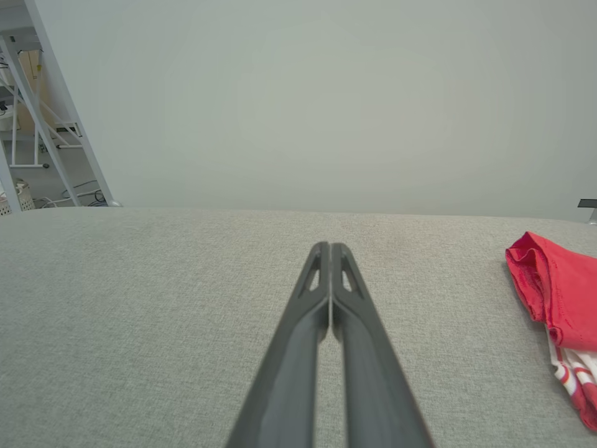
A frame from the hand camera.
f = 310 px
I'd like to know which is nearer the camera: the surface at <165, 339> or the surface at <35, 305>.

Should be the surface at <165, 339>.

How far is the surface at <502, 109> from where the picture was taken?

Its depth is about 538 millimeters.

the depth at the surface at <121, 84>?

Maybe 691 millimeters.

Which is nearer to the camera, would you say: the surface at <186, 227> or the surface at <228, 303>?

The surface at <228, 303>.

Next, the distance between the surface at <121, 84> and the surface at <165, 339>.

Roughly 647 millimeters in a straight line.

depth from camera for the surface at <487, 71>

Depth: 513 millimeters.

Tell me how far it is between the surface at <502, 109> and the surface at <487, 71>.

Roughly 76 millimeters.

How far apart, point to point, are the surface at <186, 227> and the surface at <35, 305>?

I get 188 millimeters.

